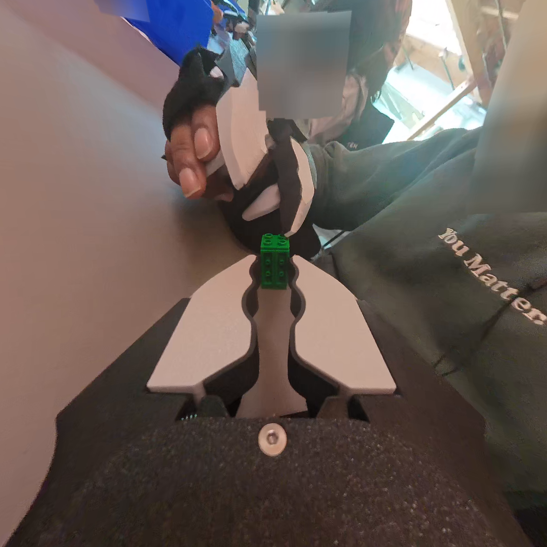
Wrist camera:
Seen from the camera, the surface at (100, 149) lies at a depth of 21 cm.
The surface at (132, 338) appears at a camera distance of 14 cm.
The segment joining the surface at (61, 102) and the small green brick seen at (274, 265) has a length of 24 cm.
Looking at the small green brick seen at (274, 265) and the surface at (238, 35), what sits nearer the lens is the small green brick seen at (274, 265).
